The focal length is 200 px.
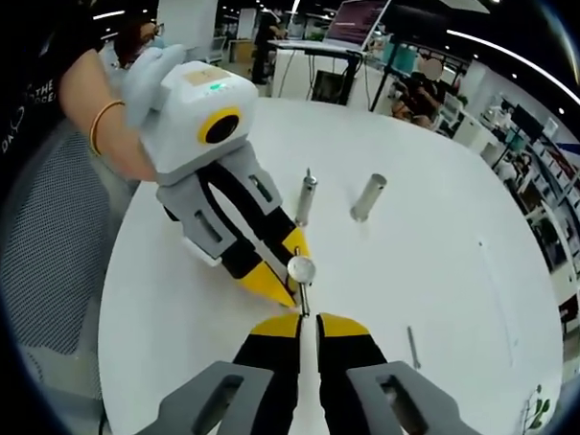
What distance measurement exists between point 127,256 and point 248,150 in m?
0.184

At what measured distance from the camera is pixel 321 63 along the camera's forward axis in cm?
150.2

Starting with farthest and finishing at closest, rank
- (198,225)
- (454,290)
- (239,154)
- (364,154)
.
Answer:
(364,154) → (454,290) → (239,154) → (198,225)

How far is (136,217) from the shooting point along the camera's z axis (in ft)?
0.689

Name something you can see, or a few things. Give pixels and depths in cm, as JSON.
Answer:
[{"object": "thin cotter pin", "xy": [305, 299], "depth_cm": 12.3}]

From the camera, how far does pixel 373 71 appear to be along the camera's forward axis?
143.0 cm

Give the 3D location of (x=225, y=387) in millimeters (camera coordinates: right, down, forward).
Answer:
(-21, 54, 46)

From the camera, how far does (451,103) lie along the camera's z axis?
2.190 metres

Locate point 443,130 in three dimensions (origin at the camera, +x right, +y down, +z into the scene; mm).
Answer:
(2597, -1530, 2521)

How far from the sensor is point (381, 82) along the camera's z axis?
1.350m

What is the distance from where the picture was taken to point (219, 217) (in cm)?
13.2

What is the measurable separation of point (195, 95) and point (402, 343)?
0.845 feet

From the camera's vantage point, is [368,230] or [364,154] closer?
[368,230]

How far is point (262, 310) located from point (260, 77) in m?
3.701

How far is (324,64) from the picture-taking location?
1.508 meters

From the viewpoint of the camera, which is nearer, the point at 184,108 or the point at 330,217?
the point at 184,108

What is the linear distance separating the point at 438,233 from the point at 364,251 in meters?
0.152

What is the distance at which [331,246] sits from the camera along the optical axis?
221mm
